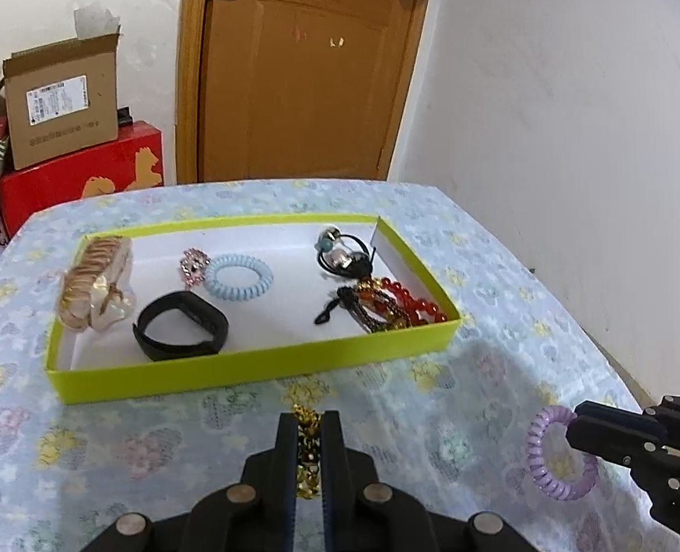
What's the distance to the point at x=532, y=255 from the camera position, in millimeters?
1190 mm
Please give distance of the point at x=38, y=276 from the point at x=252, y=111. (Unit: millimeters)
858 mm
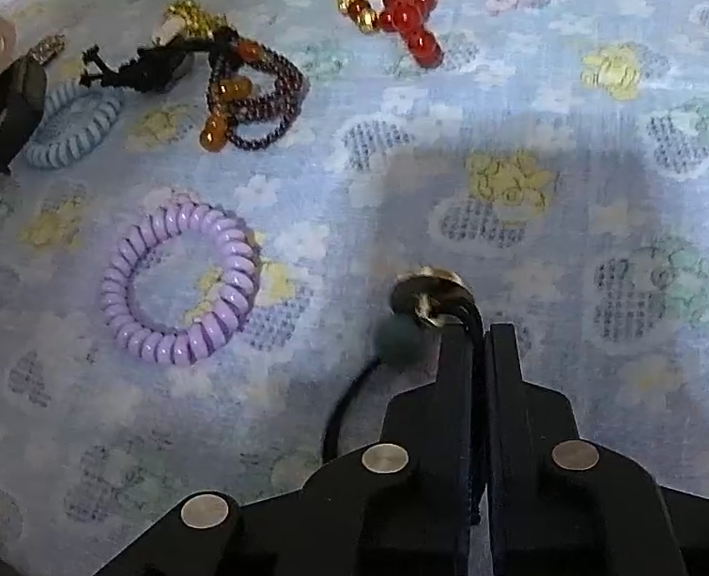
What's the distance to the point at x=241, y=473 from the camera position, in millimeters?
138 mm
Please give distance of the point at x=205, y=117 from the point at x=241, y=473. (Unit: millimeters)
131 mm
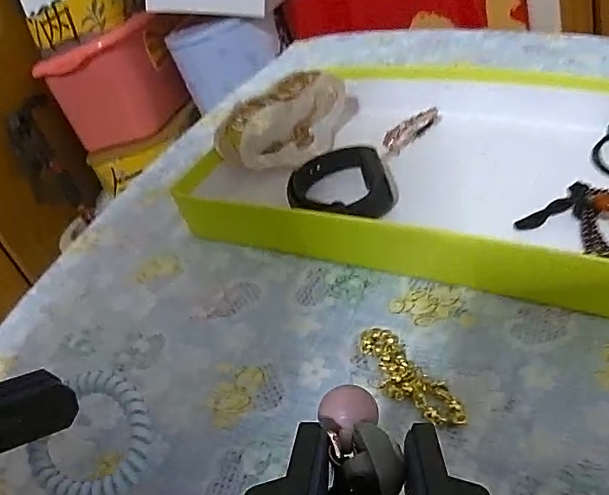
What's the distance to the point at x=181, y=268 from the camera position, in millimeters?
294 mm
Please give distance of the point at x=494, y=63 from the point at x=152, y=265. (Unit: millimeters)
289 mm
